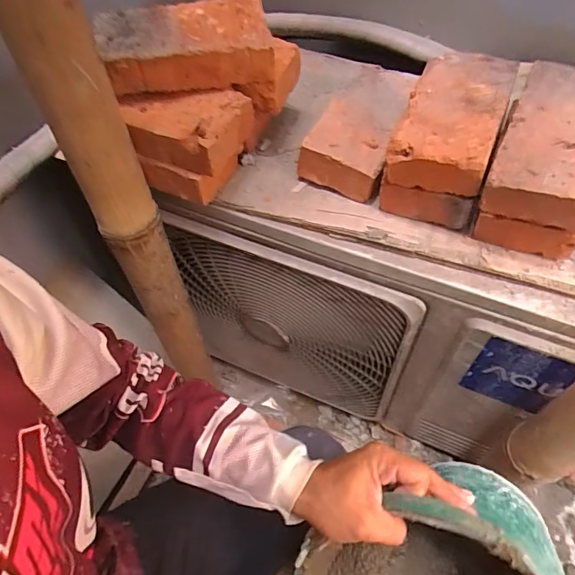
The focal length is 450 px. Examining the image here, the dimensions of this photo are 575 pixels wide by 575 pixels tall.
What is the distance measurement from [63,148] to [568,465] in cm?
64.1

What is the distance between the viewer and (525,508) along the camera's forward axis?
44.7 cm

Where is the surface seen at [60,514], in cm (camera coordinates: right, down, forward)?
(-15.5, 15.6, 31.7)

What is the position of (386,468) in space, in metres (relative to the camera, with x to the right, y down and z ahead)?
(0.083, 0.151, 0.379)

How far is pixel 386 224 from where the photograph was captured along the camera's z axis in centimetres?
51.8

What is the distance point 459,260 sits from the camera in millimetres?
487

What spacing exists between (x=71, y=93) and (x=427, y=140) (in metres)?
0.335

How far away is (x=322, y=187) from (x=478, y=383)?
0.335 meters

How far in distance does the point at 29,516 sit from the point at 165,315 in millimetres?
425

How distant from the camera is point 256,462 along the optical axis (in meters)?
0.409

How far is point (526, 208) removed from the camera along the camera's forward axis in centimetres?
42.8

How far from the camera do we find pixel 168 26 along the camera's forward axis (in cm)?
48.3

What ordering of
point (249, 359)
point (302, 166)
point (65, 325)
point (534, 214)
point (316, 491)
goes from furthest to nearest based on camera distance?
point (249, 359) → point (302, 166) → point (534, 214) → point (316, 491) → point (65, 325)

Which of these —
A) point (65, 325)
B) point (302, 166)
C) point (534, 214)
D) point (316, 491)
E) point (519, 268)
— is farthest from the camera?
point (302, 166)

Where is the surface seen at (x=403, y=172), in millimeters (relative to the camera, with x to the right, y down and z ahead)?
(121, -120, 464)

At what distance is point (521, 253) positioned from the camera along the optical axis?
0.488 m

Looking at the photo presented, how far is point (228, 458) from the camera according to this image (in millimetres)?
415

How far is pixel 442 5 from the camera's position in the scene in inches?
28.76

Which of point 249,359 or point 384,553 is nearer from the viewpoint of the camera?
point 384,553

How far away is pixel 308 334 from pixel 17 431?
1.563 ft

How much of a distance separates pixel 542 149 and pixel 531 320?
6.95 inches

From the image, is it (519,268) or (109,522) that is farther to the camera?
(109,522)

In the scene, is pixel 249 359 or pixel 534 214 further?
pixel 249 359
